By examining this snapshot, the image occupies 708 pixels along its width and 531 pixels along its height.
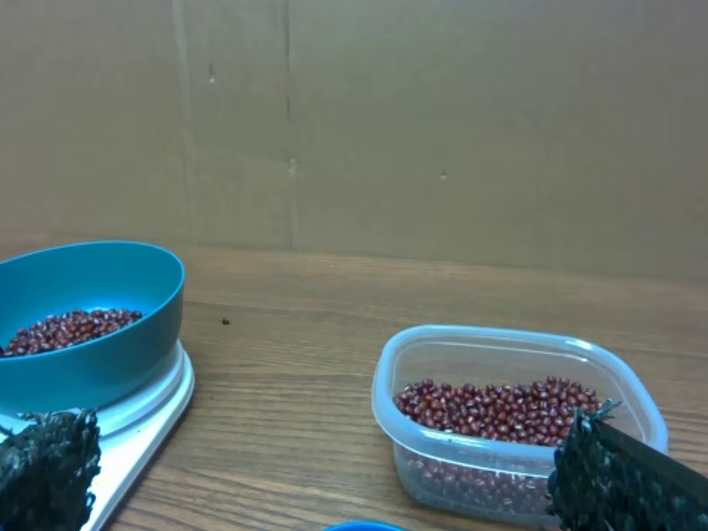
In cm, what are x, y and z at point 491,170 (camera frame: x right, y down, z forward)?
(16.3, -11.3, 57.3)

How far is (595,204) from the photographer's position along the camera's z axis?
1.871 ft

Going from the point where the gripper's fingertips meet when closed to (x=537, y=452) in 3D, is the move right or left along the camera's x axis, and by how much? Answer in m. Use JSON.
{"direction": "right", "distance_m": 0.096}

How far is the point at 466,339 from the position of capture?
13.50 inches

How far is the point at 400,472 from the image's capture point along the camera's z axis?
0.293 metres

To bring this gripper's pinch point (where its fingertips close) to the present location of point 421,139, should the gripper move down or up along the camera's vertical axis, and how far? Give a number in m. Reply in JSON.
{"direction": "up", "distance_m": 0.184}

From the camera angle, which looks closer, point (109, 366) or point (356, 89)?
point (109, 366)

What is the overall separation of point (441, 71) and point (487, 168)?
0.406ft

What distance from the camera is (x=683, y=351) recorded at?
0.452 metres

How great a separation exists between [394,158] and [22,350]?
0.427 meters

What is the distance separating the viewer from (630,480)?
0.078 metres

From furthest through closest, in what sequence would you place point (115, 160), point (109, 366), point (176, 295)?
point (115, 160), point (176, 295), point (109, 366)

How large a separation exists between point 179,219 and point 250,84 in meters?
0.213

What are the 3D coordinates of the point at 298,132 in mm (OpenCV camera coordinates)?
(-69, -165, 589)

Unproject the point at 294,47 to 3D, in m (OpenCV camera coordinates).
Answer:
(-0.070, -0.253, 0.551)

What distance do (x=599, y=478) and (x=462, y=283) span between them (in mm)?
491

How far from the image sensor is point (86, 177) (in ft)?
2.154

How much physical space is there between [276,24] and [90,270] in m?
0.345

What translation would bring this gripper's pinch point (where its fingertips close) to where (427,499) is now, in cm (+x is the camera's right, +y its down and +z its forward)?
(4.8, 10.5, 19.2)

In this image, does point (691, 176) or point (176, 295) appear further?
point (691, 176)

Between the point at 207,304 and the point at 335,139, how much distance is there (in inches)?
9.86

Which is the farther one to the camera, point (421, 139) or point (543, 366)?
point (421, 139)

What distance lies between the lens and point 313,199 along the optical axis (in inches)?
24.44

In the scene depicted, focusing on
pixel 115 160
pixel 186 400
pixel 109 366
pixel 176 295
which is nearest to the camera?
pixel 109 366

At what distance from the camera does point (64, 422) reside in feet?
0.269

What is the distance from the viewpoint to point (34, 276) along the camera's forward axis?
1.236ft

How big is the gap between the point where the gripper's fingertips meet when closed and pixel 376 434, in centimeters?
27.0
